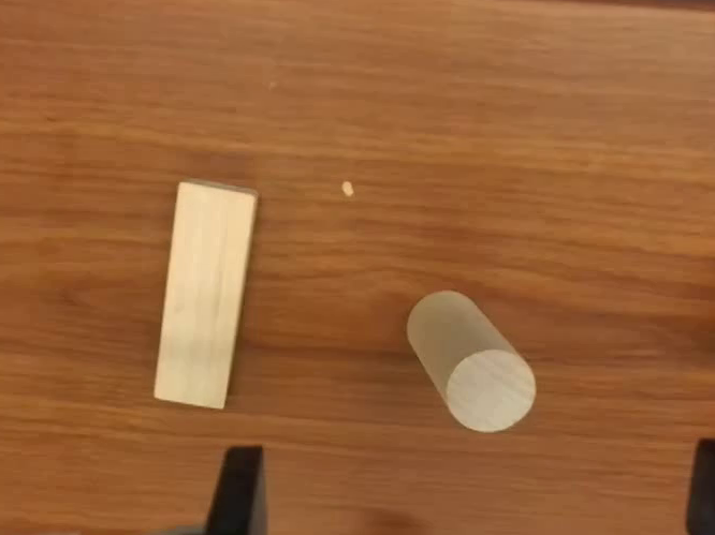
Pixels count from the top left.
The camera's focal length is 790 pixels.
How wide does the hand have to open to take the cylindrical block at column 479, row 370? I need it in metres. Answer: 0.03 metres
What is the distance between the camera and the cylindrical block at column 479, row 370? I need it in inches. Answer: 11 inches
